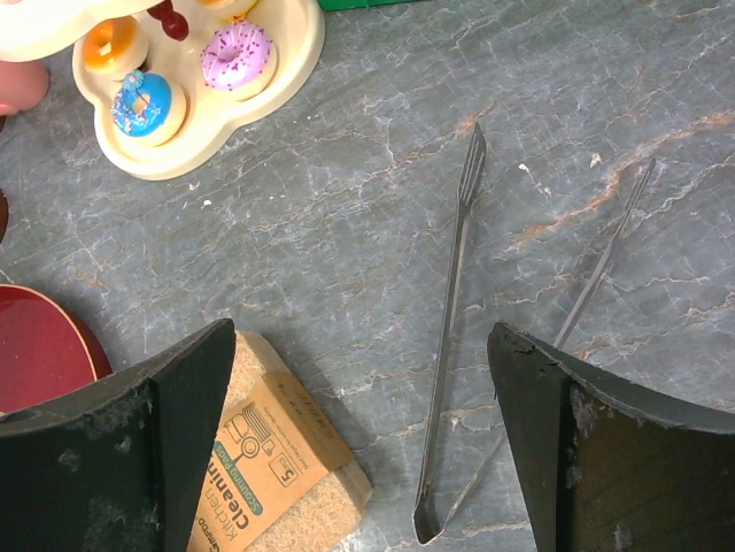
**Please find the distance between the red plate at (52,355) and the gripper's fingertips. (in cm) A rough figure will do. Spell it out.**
thirty-nine centimetres

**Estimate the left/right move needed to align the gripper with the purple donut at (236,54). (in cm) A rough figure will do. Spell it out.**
left: eleven centimetres

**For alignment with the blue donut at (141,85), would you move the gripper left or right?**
left

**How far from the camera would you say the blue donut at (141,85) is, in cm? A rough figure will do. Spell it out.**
forty-one centimetres

